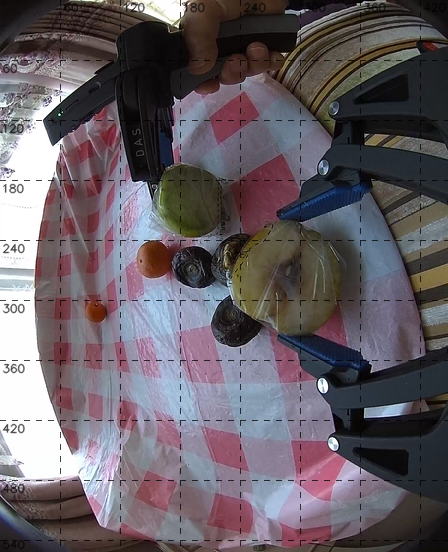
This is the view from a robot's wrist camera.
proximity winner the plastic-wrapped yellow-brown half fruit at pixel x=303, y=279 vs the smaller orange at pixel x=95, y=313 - The plastic-wrapped yellow-brown half fruit
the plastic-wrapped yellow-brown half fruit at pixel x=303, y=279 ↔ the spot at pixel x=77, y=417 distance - 54.7 centimeters
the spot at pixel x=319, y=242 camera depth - 10.4 centimeters
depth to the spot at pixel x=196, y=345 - 19.8 centimeters
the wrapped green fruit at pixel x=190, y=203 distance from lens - 15.8 centimeters
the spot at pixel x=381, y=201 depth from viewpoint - 10.0 centimeters
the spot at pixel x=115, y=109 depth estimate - 35.7 centimeters
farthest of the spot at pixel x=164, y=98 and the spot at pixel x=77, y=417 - The spot at pixel x=77, y=417
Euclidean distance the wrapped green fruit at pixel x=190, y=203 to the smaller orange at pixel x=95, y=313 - 33.3 centimeters
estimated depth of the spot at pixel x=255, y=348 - 15.8 centimeters
